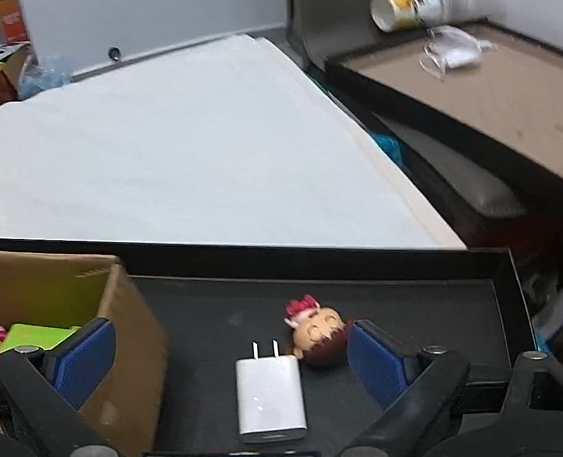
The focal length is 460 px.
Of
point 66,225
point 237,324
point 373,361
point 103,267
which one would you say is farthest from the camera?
point 66,225

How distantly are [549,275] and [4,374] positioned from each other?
75.4 centimetres

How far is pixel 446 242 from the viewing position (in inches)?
13.83

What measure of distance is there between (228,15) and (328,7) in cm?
97.2

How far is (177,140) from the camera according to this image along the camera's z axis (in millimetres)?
457

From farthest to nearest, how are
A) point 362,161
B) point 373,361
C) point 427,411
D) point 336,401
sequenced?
point 362,161 → point 336,401 → point 373,361 → point 427,411

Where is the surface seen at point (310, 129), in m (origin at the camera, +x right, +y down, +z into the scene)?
(0.030, -0.100, 0.459)

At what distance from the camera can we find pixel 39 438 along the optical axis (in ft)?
0.19

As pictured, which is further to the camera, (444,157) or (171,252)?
(444,157)

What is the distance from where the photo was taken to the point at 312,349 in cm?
26.7

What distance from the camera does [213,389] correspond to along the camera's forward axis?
273mm

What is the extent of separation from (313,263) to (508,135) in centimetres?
33.0

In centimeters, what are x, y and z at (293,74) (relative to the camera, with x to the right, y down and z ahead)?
(1.7, -18.8, 54.0)

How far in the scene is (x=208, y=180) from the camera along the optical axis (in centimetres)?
41.3

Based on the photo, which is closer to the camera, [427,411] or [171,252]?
[427,411]

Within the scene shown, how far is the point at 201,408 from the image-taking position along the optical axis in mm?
264

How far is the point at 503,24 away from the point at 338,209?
0.66 m

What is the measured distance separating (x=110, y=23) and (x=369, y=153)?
4.166 ft

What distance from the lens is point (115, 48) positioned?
1.41 m

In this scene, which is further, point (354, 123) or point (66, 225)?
point (354, 123)

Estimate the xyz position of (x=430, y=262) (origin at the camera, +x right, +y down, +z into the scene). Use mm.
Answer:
(105, 24, 311)

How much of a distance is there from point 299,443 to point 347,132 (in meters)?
0.31

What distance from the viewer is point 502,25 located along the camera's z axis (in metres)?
0.71
